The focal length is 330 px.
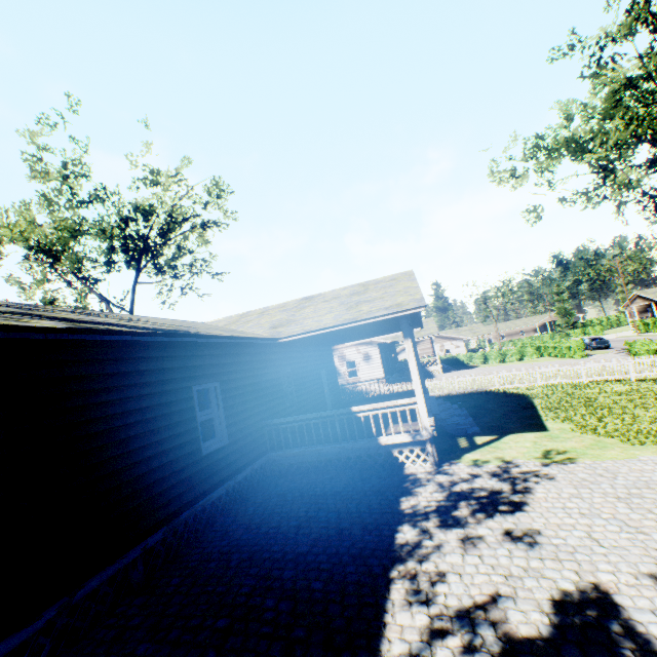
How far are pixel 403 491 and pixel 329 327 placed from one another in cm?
450

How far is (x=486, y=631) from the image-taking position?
147 inches

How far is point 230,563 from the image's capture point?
566 cm

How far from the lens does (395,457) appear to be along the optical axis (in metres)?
10.5

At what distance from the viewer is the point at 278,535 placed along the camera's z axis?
6.30 metres

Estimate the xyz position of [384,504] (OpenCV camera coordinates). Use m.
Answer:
(1.21, 3.80, 7.09)

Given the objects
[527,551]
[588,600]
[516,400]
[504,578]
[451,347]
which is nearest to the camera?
[588,600]

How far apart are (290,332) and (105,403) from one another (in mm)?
5259

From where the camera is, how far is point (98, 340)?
4.39 meters

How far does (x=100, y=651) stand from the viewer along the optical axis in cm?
420

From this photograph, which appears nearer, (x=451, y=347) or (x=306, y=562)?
(x=306, y=562)

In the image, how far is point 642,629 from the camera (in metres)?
3.56

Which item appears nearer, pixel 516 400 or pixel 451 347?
pixel 516 400

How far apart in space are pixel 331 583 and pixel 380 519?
1919 mm

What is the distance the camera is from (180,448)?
273 inches

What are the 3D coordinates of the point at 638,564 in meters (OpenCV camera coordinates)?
(4.27, 3.25, 4.54)

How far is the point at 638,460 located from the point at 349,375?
135ft

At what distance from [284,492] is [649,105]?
23.6m

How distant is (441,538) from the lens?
5.63 metres

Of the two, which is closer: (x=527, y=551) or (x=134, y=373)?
(x=527, y=551)

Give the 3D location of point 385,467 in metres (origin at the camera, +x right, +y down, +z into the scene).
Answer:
(1.61, 3.93, 9.29)

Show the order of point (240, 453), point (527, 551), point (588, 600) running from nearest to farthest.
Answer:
1. point (588, 600)
2. point (527, 551)
3. point (240, 453)

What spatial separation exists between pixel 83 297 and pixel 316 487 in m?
28.6
